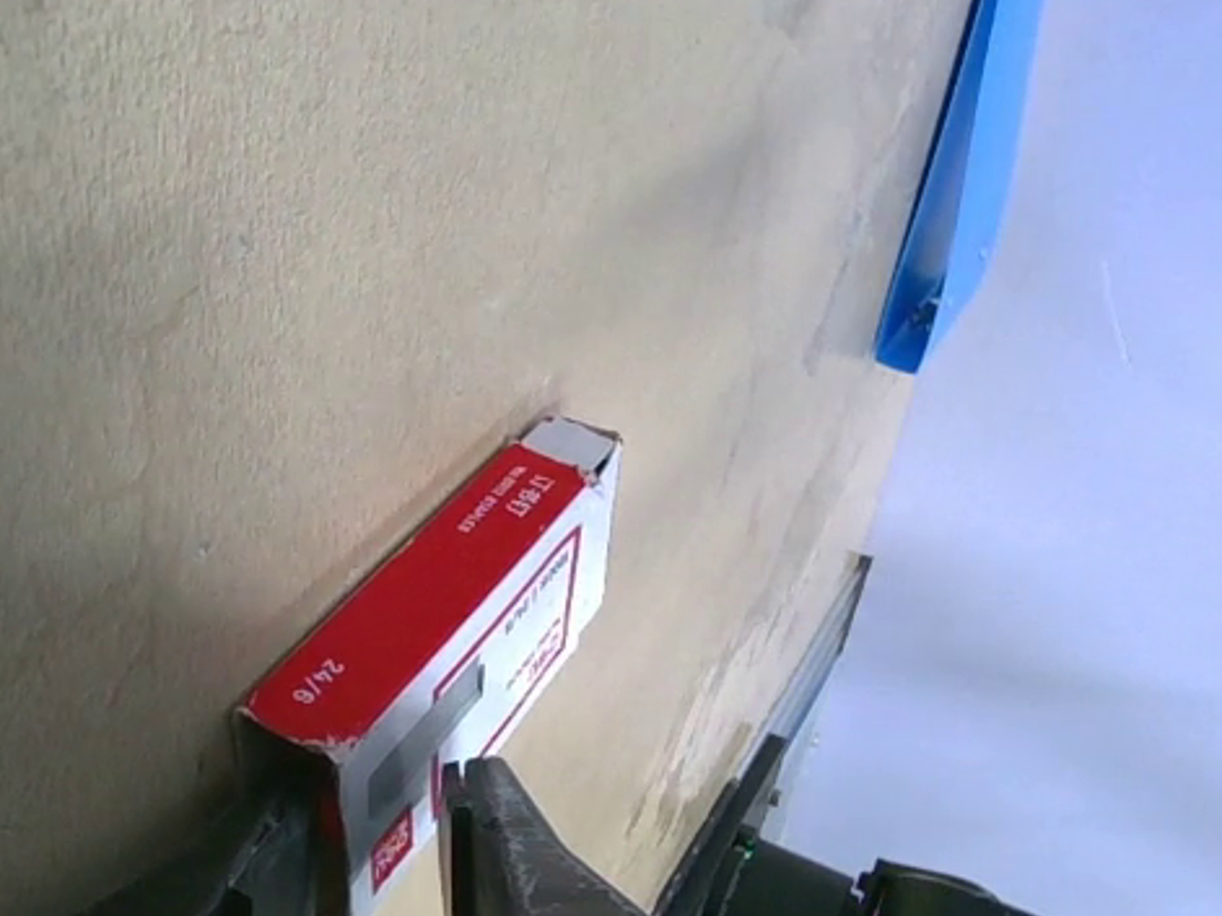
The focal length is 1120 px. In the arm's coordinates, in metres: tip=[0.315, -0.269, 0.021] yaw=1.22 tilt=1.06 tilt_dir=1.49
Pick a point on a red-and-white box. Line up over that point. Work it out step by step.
Red-and-white box: at (400, 694)
Spot straight below the gripper: (394, 782)
Gap right in the image: about 0.000 m
Gap up in the image: about 0.015 m
Image right, in the arm's axes = (cos(yaw), sin(yaw)) = (cos(1.22), sin(1.22)) = (0.344, 0.939)
Image up, in the arm's axes = (-sin(yaw), cos(yaw)) = (-0.939, 0.344)
Move = gap right * image right + gap up * image up = 0.000 * (0.344, 0.939) + 0.015 * (-0.939, 0.344) = (-0.014, 0.005) m
New position = tip + move = (0.315, -0.269) + (-0.014, 0.005) = (0.301, -0.264) m
Length of the move = sqrt((-0.014)^2 + 0.005^2) = 0.015 m
Already lined up (within 0.02 m)? 0.015 < 0.02, so yes
